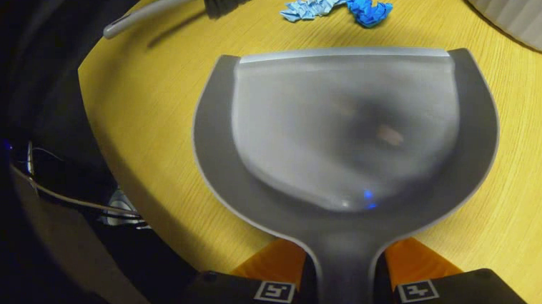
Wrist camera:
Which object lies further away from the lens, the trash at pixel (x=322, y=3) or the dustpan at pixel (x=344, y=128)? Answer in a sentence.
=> The trash sits farther back.
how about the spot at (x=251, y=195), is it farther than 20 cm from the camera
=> No.
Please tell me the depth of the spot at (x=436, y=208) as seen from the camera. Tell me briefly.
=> 10.4 cm from the camera.
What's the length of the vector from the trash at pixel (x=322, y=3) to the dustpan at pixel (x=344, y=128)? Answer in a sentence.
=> The distance is about 16.4 cm.
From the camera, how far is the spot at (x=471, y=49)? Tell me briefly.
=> Roughly 14.1 cm.
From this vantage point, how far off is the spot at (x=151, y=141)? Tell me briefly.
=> 24.4 cm or so.
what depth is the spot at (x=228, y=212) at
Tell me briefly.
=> Roughly 19.3 cm from the viewpoint.
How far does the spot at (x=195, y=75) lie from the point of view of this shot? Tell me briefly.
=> Around 24.3 cm.
